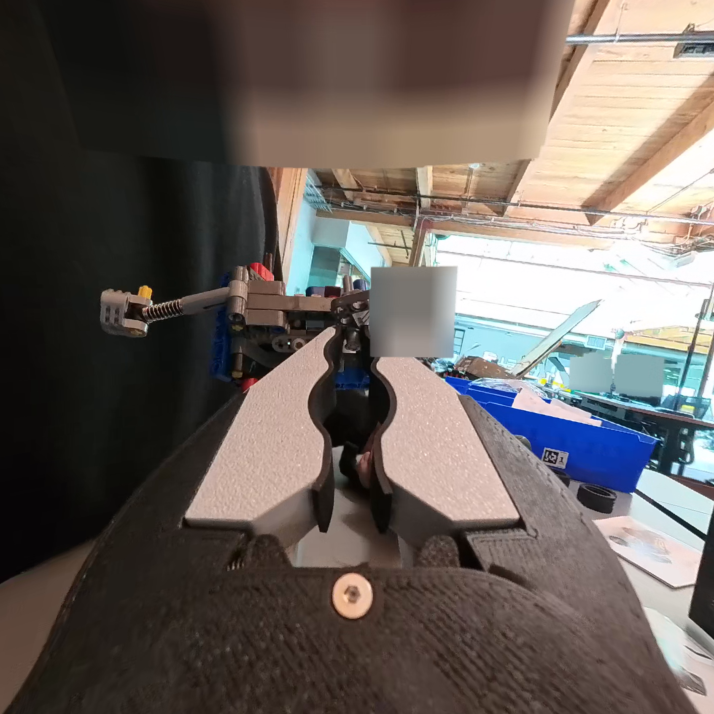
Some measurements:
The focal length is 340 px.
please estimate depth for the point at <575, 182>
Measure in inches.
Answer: 169.2 in.
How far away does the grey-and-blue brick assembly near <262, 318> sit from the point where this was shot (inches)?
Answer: 5.6 in.
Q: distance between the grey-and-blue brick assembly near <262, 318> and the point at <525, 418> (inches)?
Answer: 22.9 in.
